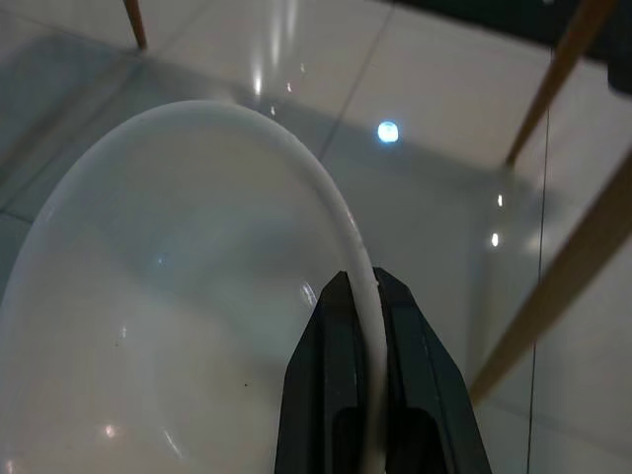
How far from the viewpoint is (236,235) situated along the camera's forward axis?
13.6 centimetres

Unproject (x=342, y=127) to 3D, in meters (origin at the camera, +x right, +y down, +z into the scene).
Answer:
(0.068, -0.270, 1.044)

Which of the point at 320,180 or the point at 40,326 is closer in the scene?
the point at 320,180

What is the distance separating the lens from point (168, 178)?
0.436 ft

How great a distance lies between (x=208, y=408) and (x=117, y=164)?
0.085 metres

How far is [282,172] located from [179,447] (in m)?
0.095

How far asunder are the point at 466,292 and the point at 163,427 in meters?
0.799

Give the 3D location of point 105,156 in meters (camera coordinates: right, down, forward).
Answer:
(-0.067, -0.024, 0.127)

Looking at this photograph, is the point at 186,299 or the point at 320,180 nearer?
the point at 320,180

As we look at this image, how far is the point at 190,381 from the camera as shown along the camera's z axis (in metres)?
0.137

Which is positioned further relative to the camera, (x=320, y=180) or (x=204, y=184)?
(x=204, y=184)

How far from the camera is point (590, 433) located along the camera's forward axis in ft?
2.596

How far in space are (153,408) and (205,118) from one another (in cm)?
9.8

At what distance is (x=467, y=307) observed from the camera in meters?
0.828

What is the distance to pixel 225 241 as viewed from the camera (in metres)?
0.139

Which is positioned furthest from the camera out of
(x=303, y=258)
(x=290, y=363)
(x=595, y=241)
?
(x=595, y=241)

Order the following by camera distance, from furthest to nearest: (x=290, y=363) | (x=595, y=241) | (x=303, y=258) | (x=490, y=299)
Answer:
(x=490, y=299), (x=595, y=241), (x=303, y=258), (x=290, y=363)

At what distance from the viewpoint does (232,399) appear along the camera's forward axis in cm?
13.2

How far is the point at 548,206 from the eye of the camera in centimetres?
94.7

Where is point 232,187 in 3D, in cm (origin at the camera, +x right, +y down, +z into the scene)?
(-2.7, -1.4, 12.8)

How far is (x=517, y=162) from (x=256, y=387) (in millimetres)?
1053

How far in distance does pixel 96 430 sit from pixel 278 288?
75 millimetres

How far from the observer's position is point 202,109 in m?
0.108
